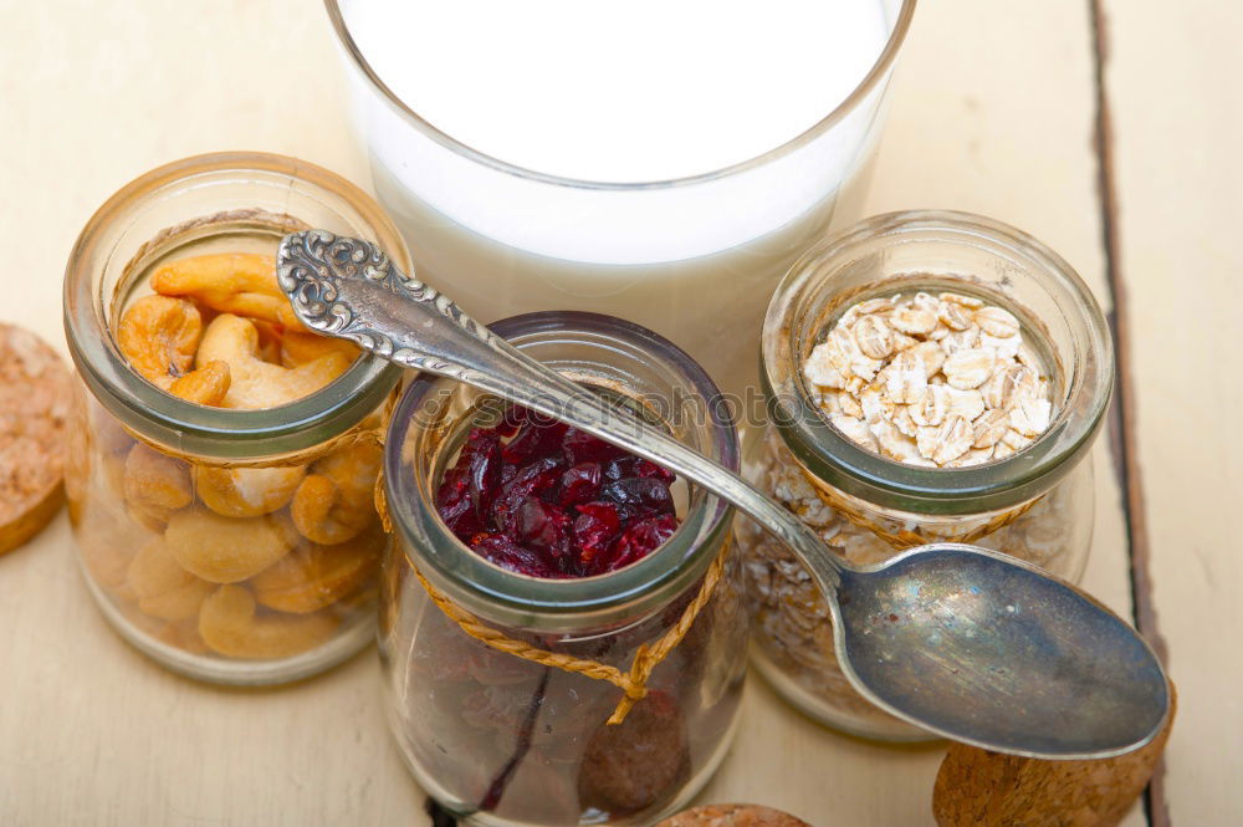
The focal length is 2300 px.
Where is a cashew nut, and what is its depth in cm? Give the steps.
Location: (230, 285)
Edges: (160, 267), (306, 327)
Size in pixels = sqrt((306 - 160)^2 + (327 - 267)^2) = 158 px
Actual size ≈ 2.5 cm
Depth = focal length * actual size / size in pixels = 2300 * 2.5 / 158 = 36.4 cm
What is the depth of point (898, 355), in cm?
36.2
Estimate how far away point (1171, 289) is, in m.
0.432
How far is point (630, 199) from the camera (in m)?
0.341
